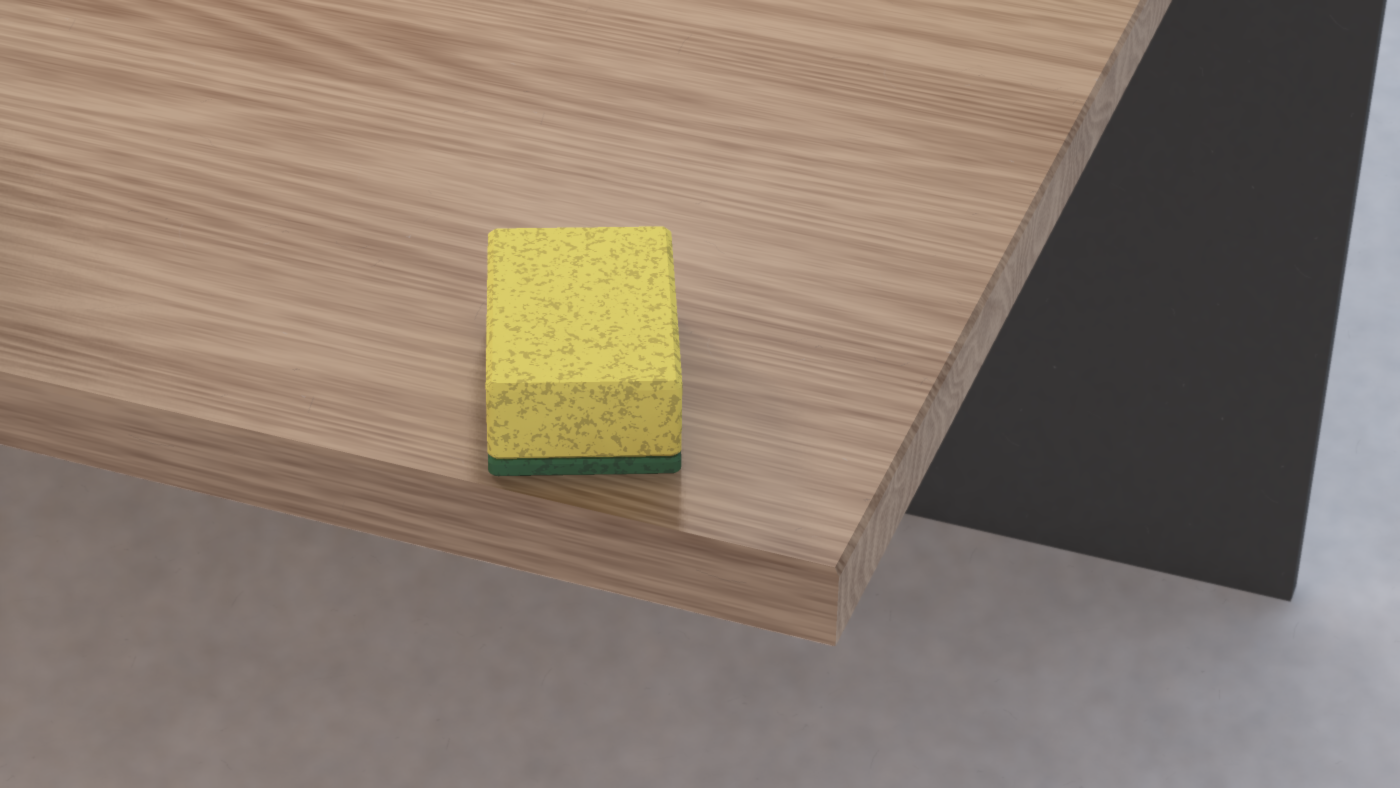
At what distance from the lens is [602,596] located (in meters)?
2.287

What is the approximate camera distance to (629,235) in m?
1.036

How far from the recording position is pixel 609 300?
1005 mm

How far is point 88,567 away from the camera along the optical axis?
2.305 metres

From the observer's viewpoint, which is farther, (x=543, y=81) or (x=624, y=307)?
(x=543, y=81)

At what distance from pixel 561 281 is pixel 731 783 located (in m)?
1.154

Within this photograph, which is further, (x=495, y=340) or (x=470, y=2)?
(x=470, y=2)

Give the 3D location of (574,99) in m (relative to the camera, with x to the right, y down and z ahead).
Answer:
(-0.046, -0.108, 1.175)

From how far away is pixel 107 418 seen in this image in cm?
102.0

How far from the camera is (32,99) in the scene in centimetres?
116.9

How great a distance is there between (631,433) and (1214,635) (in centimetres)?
134.8

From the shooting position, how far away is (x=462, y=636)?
224.8 centimetres

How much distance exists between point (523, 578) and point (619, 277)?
1.302m

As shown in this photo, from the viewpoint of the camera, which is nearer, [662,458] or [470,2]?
[662,458]

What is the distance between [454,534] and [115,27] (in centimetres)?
31.9

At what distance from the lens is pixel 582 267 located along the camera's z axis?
102.0cm

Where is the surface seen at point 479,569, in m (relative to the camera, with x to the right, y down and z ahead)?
(-0.158, 0.126, 2.310)
